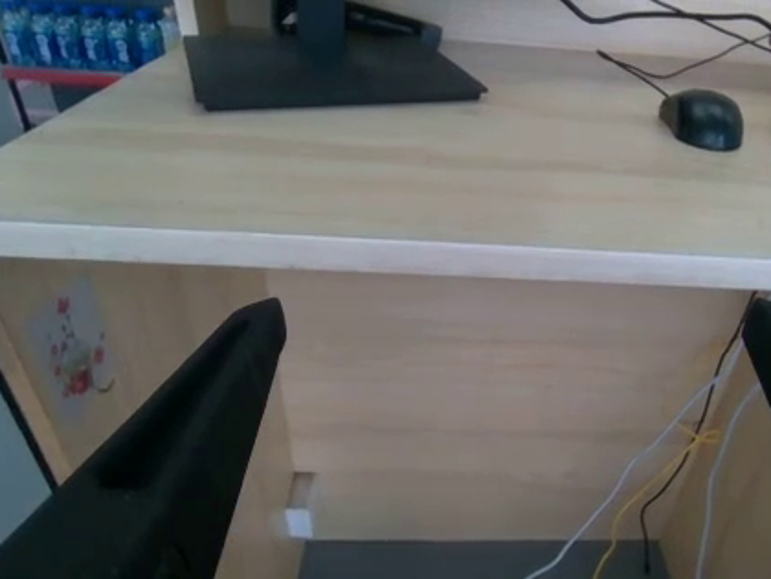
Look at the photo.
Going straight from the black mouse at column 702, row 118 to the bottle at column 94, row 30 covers 1.67 m.
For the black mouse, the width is 0.06 m.
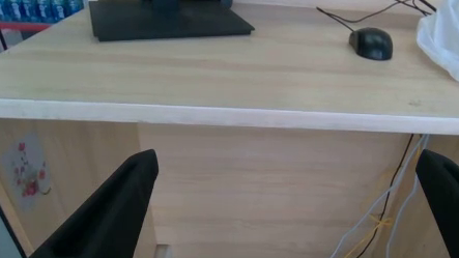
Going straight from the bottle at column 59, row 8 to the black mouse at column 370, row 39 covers 1.64 m.
